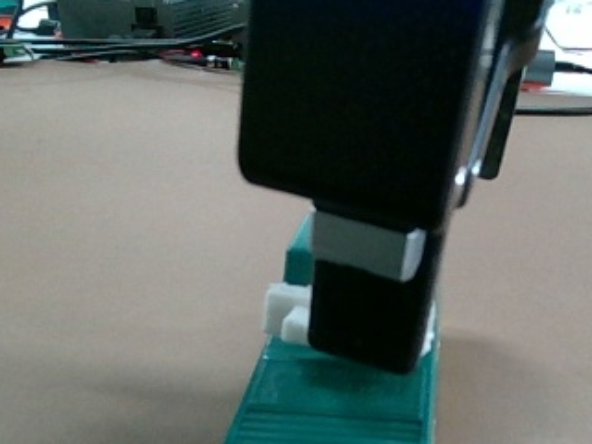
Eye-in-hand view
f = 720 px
distance from the surface at (567, 317) to the surface at (337, 298)? Answer: 13.8 cm.
Is it the surface at (548, 110) or the surface at (208, 443) that's closer to the camera? Answer: The surface at (208, 443).
Work out how far the surface at (337, 298) is from the camera's viewpoint. Answer: 14.3 cm.
Camera-to-surface at (406, 391) range? Answer: 15.7 cm.
Find the distance between the surface at (591, 185) and the surface at (517, 30). Answer: 25.8 cm.
Estimate depth: the surface at (591, 185). Answer: 37.7 cm.
how far is it the surface at (208, 443) to the surface at (548, 110) Answer: 41.8 cm.
